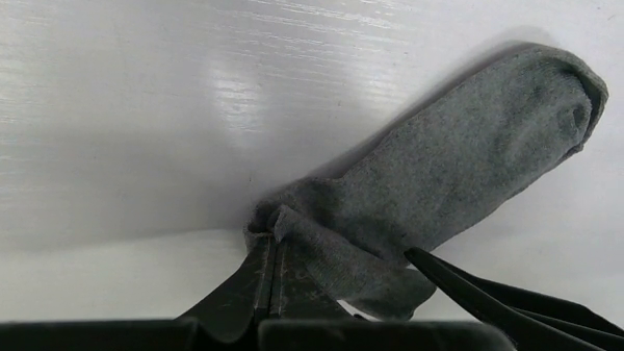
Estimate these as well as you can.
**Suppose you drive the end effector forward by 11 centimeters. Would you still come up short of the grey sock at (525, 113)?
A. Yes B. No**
B.

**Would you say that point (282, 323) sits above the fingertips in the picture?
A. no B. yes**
A.

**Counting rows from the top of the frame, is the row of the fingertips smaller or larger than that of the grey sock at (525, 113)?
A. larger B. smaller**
A.

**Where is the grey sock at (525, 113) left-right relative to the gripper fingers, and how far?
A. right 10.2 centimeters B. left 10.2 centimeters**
A.

